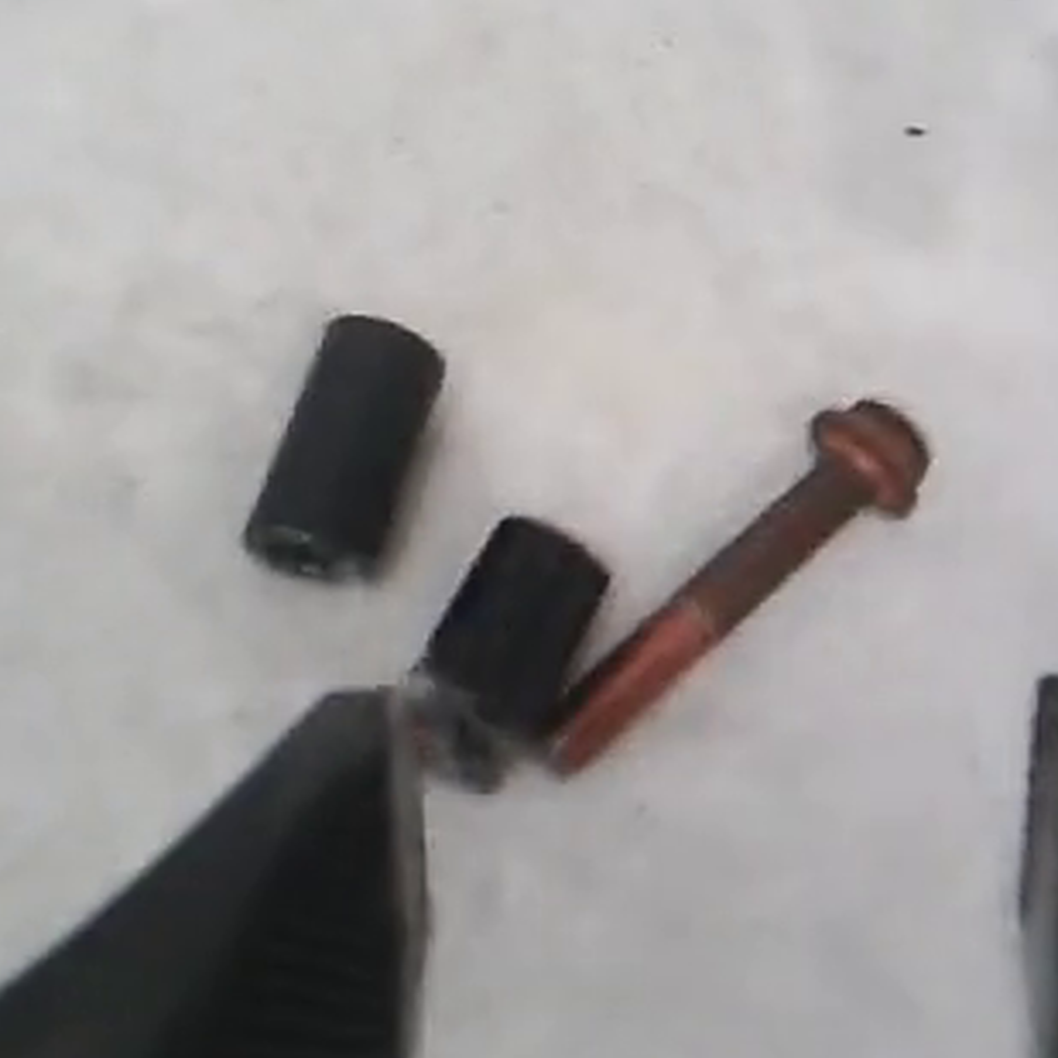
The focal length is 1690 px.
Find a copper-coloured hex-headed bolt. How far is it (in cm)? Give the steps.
Position in the image: (867, 460)
Opposite edges: (571, 695), (912, 425)
Apparent size = sqrt((912 - 571)^2 + (695 - 425)^2) = 435 px
True size ≈ 6.4 cm
Distance = focal length * true size / apparent size = 1690 * 6.4 / 435 = 24.9 cm
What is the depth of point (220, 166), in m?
0.236
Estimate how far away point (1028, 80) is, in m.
0.284
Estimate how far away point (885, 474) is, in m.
0.241
